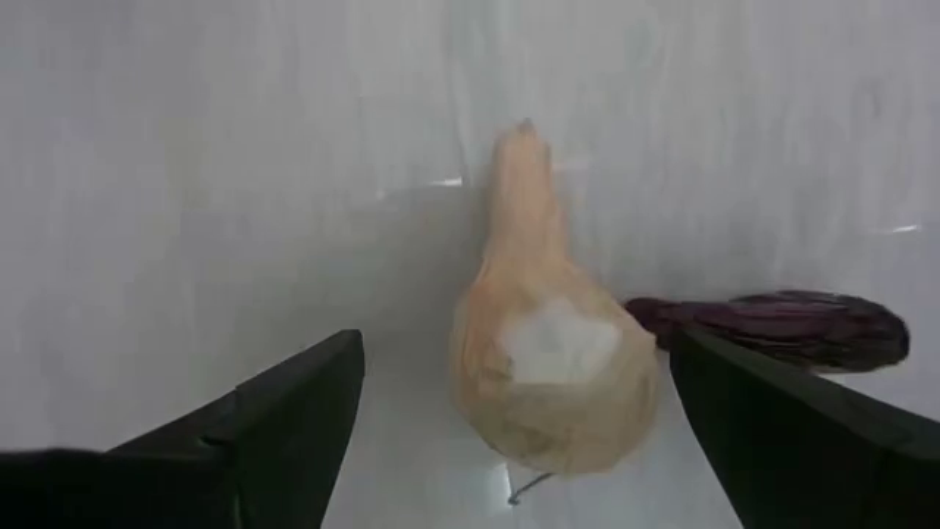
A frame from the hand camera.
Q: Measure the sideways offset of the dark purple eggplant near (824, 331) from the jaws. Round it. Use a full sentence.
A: I need to move sideways to line up with the dark purple eggplant near (824, 331), and the move is 7 centimeters right.
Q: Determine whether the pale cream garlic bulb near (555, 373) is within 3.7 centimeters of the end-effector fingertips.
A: Yes
